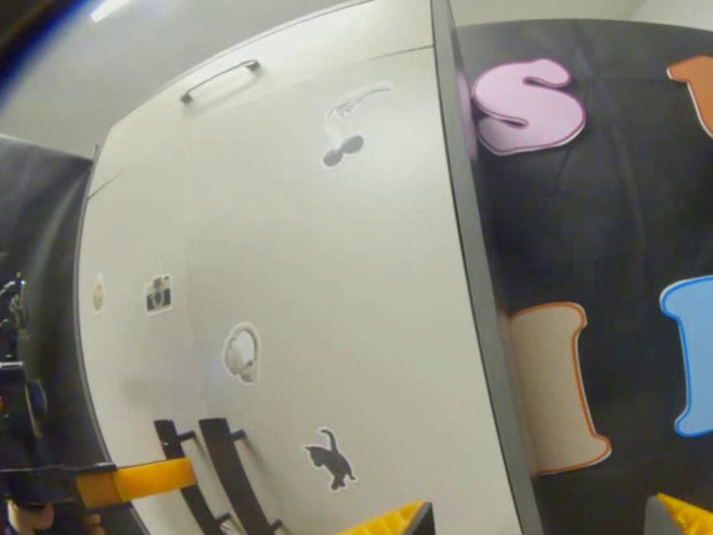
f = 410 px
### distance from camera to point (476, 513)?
25 cm

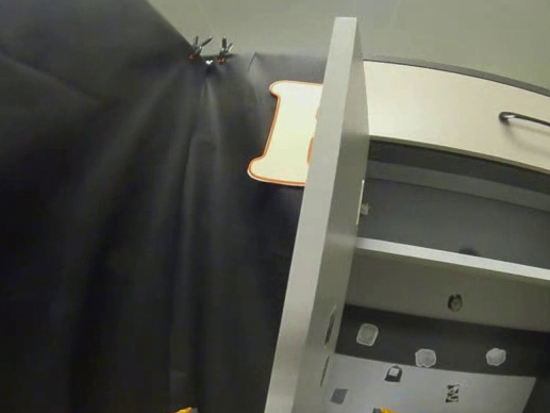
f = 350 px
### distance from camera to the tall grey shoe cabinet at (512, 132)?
35 cm

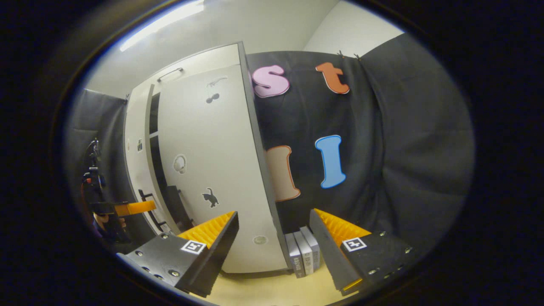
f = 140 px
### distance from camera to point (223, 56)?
30 cm

